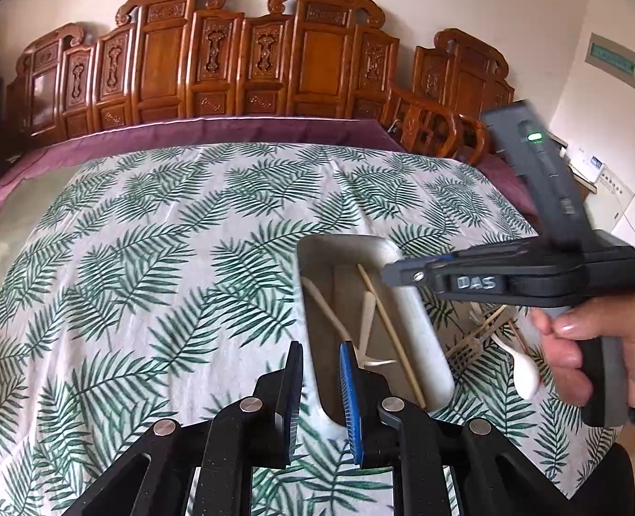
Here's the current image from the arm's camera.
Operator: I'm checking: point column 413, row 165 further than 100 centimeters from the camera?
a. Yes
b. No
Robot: b
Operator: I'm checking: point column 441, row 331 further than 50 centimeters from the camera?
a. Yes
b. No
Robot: b
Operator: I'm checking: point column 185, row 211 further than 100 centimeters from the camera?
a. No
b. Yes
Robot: a
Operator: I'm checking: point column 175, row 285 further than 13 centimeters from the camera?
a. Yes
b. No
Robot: a
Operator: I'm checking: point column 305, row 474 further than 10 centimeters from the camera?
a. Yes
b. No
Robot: a
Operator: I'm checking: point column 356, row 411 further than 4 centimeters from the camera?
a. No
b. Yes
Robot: b
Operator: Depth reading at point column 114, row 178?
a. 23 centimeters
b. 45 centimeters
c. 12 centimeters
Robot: b
